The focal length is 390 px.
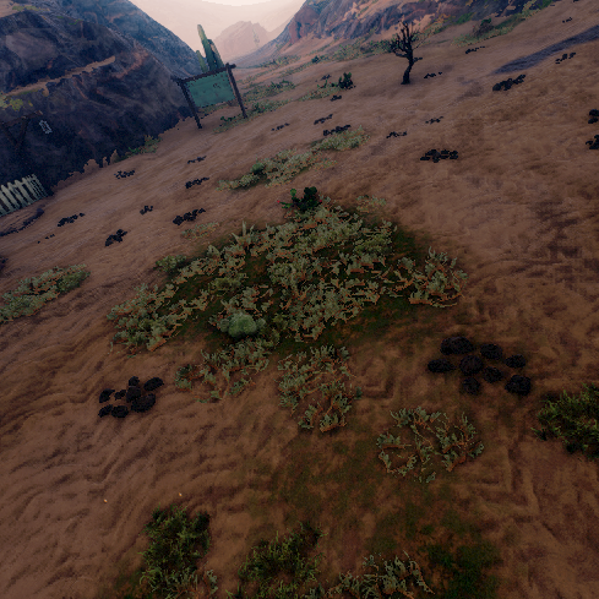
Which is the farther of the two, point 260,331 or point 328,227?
point 328,227

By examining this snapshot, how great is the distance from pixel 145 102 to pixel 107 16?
863 inches

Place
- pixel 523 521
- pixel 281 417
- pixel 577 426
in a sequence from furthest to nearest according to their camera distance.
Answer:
1. pixel 281 417
2. pixel 577 426
3. pixel 523 521

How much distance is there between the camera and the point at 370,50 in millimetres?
25103

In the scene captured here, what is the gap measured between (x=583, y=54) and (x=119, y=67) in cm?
2103

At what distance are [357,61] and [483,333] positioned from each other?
76.8ft

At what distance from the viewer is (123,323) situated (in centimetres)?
639

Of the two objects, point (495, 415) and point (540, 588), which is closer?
point (540, 588)

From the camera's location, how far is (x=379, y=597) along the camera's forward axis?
8.43 ft

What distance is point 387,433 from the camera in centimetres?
354

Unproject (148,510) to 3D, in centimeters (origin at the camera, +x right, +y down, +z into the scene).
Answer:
(-142, 199, 370)

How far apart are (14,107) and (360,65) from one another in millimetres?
16703

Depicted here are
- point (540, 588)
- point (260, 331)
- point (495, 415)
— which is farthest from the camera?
point (260, 331)

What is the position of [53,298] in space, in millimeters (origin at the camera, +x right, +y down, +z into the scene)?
(-4955, -19, 8011)

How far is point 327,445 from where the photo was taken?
12.0ft

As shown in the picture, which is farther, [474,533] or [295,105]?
[295,105]

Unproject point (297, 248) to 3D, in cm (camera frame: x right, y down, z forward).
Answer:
(-4, -87, 665)

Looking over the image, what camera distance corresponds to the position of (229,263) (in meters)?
6.98

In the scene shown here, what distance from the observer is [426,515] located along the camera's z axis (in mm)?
2937

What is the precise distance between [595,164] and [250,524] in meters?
7.30

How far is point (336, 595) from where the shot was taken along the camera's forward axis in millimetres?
2689

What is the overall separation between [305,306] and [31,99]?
19666 mm

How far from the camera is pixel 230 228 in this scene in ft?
27.5
